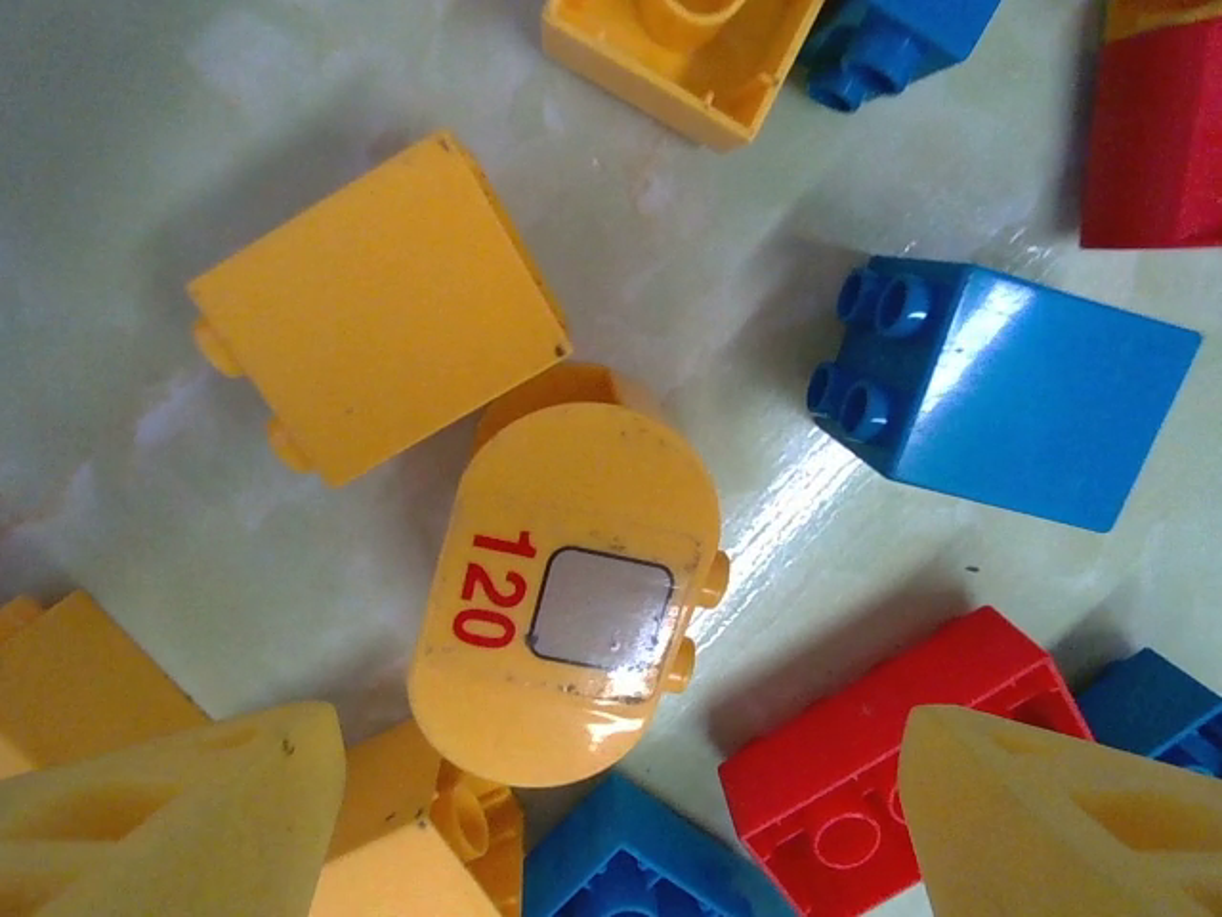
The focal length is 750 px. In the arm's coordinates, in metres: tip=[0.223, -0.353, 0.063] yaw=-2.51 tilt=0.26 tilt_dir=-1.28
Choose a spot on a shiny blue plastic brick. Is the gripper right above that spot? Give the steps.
Shiny blue plastic brick: at (1012, 392)
Spot straight below the gripper: (611, 636)
Error right in the picture ≈ 0.057 m
Error up in the picture ≈ 0.035 m
Picture right, in the arm's axes = (cos(yaw), sin(yaw)) = (cos(-2.51), sin(-2.51)) = (-0.807, -0.590)
Picture up, in the arm's axes = (-sin(yaw), cos(yaw)) = (0.590, -0.807)
Move = error right × picture right + error up × picture up = 0.057 × (-0.807, -0.590) + 0.035 × (0.590, -0.807) = (-0.025, -0.062) m
Goal = tip + move = (0.223, -0.353) + (-0.025, -0.062) = (0.198, -0.415) m
Length of the move = √((-0.025)² + (-0.062)²) = 0.067 m
Lined up (within 0.02 m)? 0.067 ≥ 0.02, so no
